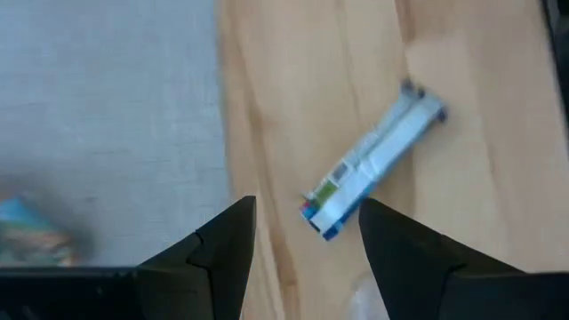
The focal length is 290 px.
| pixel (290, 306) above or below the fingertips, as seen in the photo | below |
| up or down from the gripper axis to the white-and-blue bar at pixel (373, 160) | down |
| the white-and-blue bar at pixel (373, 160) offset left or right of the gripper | right 6 cm |
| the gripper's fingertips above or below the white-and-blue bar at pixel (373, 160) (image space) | below |
